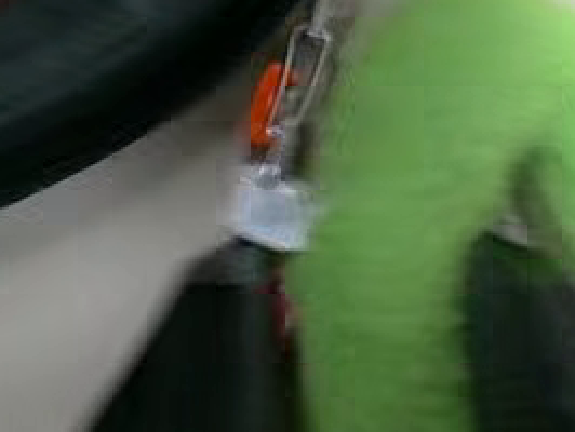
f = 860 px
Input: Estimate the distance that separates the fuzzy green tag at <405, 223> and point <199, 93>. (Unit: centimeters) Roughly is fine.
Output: 3 centimeters or so.
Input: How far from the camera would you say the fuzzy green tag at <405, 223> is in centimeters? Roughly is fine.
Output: Depth: 9 centimeters.
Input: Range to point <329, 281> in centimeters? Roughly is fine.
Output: The camera is 9 centimeters from point <329, 281>.
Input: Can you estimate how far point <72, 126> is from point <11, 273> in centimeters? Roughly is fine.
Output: Just about 2 centimeters.
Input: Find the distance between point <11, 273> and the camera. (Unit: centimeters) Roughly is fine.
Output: Depth: 10 centimeters.
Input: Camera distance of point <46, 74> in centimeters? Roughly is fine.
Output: Around 9 centimeters.
